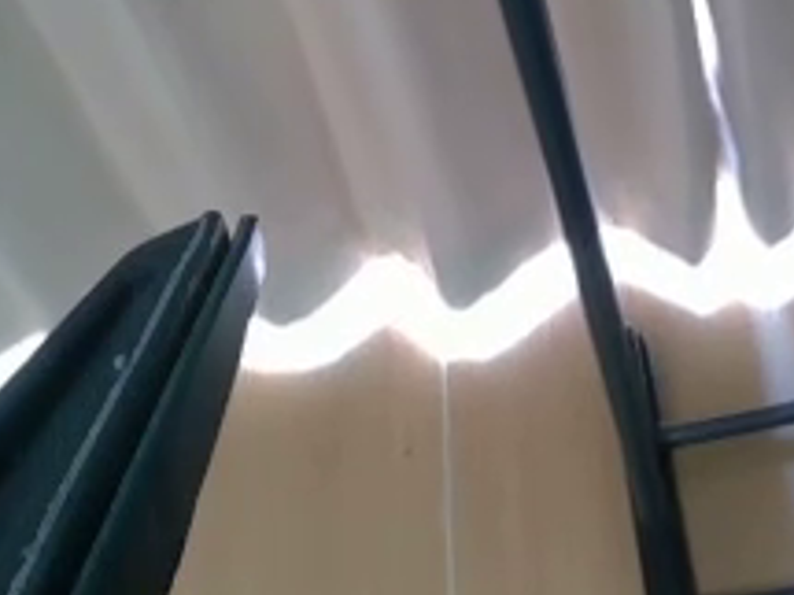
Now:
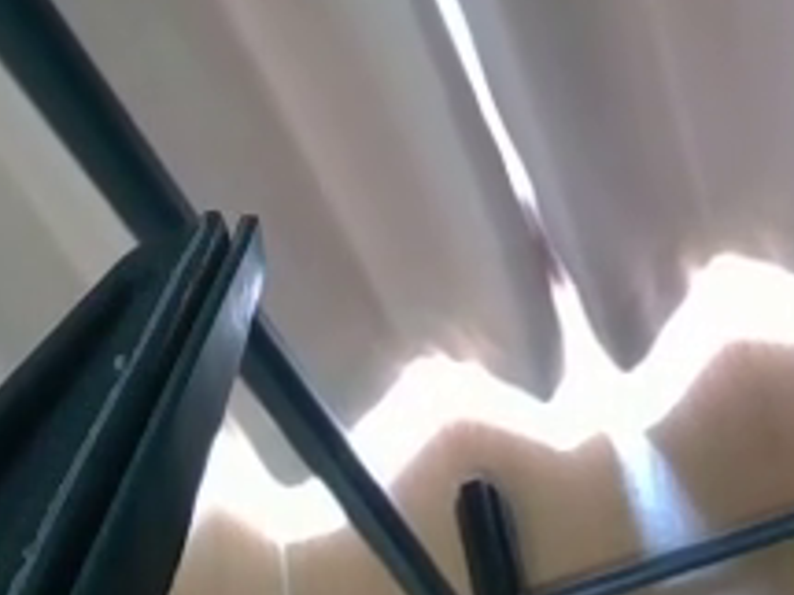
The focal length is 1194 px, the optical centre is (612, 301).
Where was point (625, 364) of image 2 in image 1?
[770, 239]
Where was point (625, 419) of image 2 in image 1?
[764, 290]
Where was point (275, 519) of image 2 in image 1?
[440, 339]
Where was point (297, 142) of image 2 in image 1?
out of view
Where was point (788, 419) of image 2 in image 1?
out of view
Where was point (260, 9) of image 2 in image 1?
out of view
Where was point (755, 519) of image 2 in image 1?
out of view
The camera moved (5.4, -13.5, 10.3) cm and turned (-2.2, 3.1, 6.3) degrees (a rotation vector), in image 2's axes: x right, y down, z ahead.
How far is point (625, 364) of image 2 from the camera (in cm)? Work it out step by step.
In image 1: (770, 239)
Lens distortion: small
With the camera's turn undone = (770, 239) rotated by (2.2, -3.1, -6.3) degrees = (695, 180)
Parallax in y = 180 − 364 = -184 px
Pixels from centre = 180 − 301 = -121 px
Depth = (focal length × move down − pixels from centre × move ahead) ÷ parallax = (1194 × (-13.5) − (-121) × 10.3) ÷ (-184) = (-16119 − (-1246.3)) ÷ (-184) = -14872.7 ÷ (-184) = 80.8 cm
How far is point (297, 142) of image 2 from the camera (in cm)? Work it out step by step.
In image 1: out of view, so can't triangulate
Depth by eye ≈ 63.4 cm
